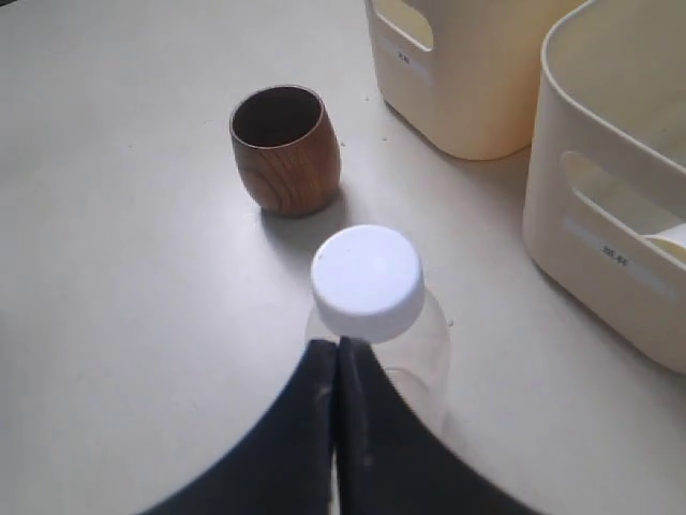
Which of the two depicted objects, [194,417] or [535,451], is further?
[194,417]

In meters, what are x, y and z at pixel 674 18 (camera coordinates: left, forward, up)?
(-0.207, 0.330, 0.134)

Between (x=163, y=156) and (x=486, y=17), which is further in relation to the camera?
(x=163, y=156)

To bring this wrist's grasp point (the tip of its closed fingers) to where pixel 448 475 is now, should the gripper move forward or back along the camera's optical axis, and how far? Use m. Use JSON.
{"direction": "back", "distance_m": 0.052}

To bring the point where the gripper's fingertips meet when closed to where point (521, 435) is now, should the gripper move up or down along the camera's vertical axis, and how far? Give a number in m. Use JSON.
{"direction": "down", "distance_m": 0.076}

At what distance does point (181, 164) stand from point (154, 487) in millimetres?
262

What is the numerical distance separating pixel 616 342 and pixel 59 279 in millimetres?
383

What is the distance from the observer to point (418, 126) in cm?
43.1

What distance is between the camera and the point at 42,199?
0.457 metres

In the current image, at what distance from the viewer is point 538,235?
0.324 meters

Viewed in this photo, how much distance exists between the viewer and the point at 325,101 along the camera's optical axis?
1.600 ft

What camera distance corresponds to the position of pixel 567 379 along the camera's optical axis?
11.93 inches

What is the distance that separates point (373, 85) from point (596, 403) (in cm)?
32.5

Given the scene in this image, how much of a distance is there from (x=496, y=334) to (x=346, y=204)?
0.148 m

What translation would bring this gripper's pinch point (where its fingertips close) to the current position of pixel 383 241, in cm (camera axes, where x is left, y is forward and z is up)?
(-1.6, 6.8, 2.9)

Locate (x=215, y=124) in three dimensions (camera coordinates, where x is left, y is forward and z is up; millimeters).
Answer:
(115, 487, 101)

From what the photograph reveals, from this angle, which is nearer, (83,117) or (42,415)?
(42,415)

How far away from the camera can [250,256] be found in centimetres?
38.7

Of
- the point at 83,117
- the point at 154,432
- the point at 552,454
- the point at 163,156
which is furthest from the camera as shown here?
the point at 83,117

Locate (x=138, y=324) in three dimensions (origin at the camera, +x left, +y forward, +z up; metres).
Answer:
(0.139, 0.364, -0.062)

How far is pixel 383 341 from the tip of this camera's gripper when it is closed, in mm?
64

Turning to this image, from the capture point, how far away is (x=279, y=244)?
391 millimetres

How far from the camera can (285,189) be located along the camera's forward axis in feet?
1.185

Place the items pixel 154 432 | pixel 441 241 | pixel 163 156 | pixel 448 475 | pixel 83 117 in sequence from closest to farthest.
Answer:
pixel 448 475 < pixel 154 432 < pixel 441 241 < pixel 163 156 < pixel 83 117

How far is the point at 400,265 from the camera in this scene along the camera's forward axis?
180 millimetres

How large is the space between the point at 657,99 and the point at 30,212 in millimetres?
501

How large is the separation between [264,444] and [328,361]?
2.9 centimetres
